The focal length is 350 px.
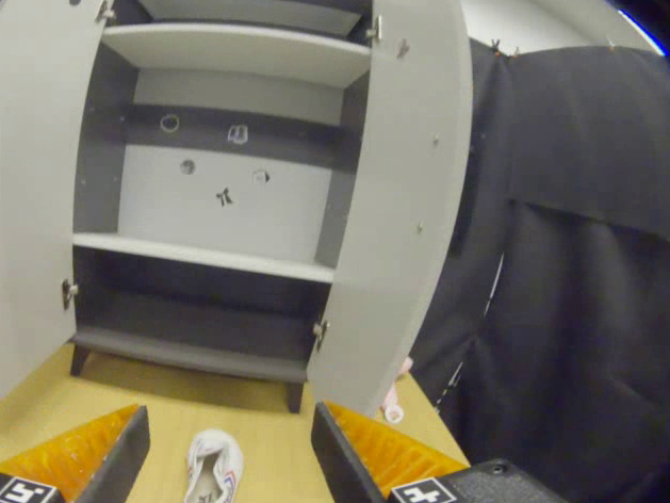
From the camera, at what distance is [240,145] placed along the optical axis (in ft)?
2.399

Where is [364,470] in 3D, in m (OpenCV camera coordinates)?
(0.017, 0.080, 0.092)

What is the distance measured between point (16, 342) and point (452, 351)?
1376 millimetres

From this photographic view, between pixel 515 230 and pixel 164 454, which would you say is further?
pixel 515 230

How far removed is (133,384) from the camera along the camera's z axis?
54.4 centimetres

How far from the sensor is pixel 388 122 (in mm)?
441

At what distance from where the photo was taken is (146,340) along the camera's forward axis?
0.533 m

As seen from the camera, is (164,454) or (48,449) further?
(164,454)

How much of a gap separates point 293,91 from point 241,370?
696 mm

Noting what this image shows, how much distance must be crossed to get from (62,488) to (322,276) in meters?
0.509

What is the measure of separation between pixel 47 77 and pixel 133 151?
0.402 meters

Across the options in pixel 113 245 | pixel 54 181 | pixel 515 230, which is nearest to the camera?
pixel 54 181

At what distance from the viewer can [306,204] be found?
803 mm

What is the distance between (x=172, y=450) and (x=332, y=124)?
833 mm

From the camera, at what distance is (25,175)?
29.0 centimetres

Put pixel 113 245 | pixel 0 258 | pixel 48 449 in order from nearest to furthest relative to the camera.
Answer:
pixel 48 449 < pixel 0 258 < pixel 113 245

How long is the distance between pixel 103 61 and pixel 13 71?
0.273m

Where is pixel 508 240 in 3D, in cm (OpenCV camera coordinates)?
(66.6, -5.9, 116.7)

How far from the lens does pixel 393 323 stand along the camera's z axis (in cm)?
36.1

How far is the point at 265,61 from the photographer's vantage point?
23.37 inches

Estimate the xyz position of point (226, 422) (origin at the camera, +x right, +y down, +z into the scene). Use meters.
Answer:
(-0.181, 0.360, 0.535)

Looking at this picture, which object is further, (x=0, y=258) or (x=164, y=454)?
(x=164, y=454)

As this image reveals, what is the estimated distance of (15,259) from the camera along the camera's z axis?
0.291 metres
